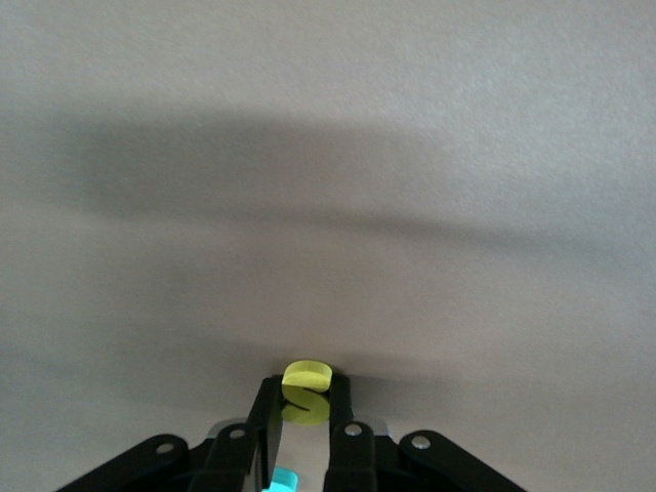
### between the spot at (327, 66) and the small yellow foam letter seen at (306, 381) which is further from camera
The small yellow foam letter seen at (306, 381)

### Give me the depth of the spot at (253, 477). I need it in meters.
Approx. 0.108 meters

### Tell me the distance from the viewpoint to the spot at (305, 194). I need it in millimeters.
Approx. 137 millimeters

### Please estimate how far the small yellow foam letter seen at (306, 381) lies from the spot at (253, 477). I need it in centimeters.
Approx. 4.3 centimeters

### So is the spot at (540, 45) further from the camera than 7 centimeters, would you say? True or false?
True

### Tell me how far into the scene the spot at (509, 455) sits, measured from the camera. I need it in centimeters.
Approx. 16.3 centimeters

